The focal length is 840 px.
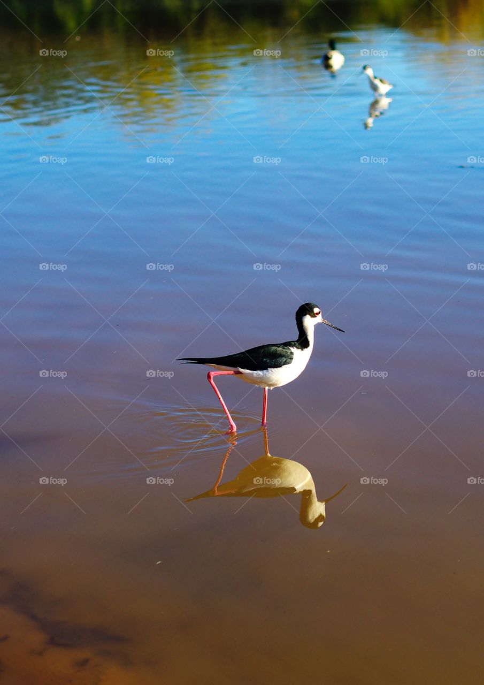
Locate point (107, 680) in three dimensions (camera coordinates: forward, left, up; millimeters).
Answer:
(4512, 724, -1816)

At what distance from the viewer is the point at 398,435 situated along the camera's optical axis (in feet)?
22.4

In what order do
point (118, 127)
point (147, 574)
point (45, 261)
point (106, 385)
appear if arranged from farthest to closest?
point (118, 127)
point (45, 261)
point (106, 385)
point (147, 574)

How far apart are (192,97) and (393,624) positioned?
1662 centimetres

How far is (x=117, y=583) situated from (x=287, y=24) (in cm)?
2831

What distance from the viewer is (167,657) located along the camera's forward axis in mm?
4668

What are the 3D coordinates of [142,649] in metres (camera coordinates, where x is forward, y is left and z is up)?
(4.73, 0.56, -1.73)

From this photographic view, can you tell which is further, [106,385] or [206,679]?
[106,385]

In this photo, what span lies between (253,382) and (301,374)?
0.78 m

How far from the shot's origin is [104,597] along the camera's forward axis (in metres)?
5.15

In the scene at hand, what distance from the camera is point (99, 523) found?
5.88m

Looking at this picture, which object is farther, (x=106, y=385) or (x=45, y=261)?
(x=45, y=261)

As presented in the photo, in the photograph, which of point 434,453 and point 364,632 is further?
point 434,453

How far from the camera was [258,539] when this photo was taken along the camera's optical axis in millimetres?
5715

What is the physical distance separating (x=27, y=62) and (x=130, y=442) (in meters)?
21.4

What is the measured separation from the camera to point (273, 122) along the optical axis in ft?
54.9

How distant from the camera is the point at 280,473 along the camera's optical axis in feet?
21.5

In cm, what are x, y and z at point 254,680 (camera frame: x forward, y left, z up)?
(451, -7, -181)

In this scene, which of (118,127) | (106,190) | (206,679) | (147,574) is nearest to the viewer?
(206,679)

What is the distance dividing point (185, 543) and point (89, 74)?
1983 cm

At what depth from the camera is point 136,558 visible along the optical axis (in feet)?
18.1

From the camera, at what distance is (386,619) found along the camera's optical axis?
4.90 metres

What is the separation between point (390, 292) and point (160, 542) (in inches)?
183
